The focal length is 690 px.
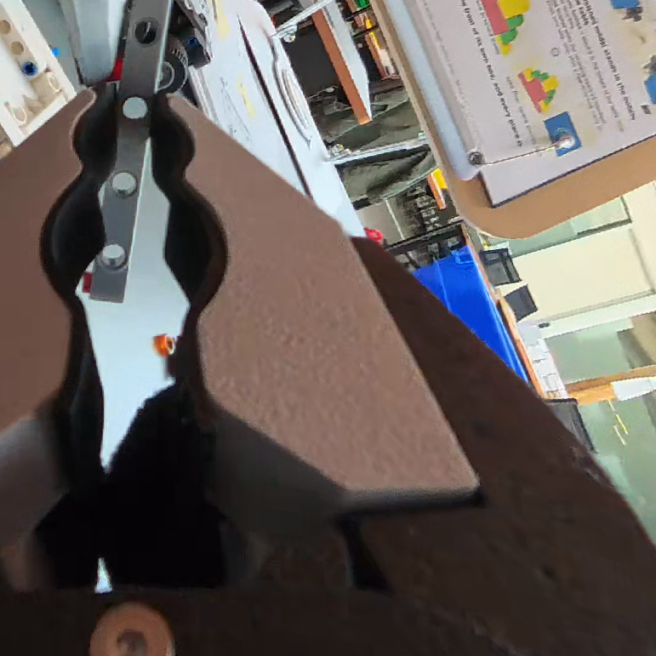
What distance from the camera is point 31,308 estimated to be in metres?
0.08

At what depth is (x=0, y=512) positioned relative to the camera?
0.07 metres

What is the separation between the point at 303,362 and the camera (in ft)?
0.27

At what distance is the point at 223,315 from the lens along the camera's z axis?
0.276 feet

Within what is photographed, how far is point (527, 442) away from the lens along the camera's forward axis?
80 millimetres

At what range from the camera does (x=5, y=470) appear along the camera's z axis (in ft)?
0.21

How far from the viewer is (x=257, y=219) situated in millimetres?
98

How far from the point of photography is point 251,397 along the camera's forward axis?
0.251ft

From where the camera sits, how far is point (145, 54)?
12.8 centimetres
